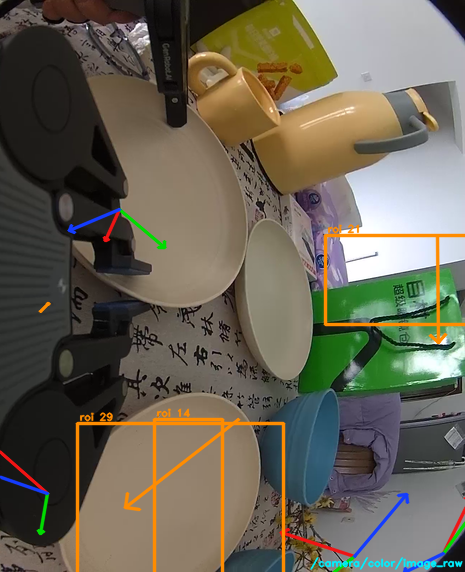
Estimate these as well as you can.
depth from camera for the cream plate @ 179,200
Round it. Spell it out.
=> Twenty centimetres.
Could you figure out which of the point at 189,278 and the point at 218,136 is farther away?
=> The point at 218,136.
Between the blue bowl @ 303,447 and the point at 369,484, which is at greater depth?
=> The point at 369,484.
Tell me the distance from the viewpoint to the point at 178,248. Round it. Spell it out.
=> Nineteen centimetres.
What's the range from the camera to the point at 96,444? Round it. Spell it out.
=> Six centimetres.
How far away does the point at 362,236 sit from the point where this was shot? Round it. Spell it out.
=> Two hundred forty-four centimetres.
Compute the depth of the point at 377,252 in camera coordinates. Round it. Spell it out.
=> Two hundred twenty-eight centimetres.
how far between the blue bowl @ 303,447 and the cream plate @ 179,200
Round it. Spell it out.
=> Twenty-five centimetres.
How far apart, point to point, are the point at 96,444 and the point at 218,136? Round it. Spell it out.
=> Thirty-four centimetres.
